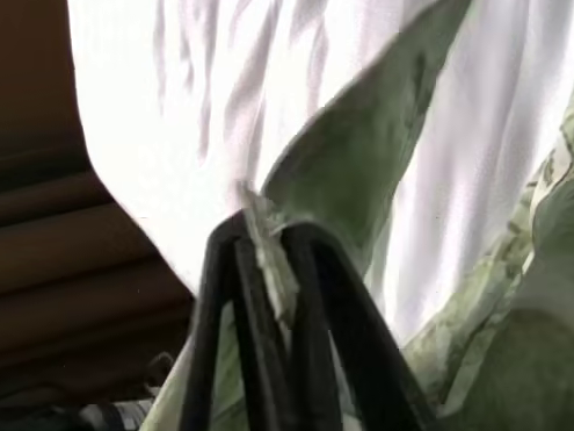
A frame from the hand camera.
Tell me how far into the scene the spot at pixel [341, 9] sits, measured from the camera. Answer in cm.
36.6 cm
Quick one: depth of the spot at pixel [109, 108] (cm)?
69.1 cm
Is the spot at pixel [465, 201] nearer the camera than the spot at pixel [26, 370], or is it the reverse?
The spot at pixel [465, 201]
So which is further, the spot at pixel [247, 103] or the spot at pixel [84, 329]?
The spot at pixel [84, 329]
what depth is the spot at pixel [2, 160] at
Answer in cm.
139.4 cm
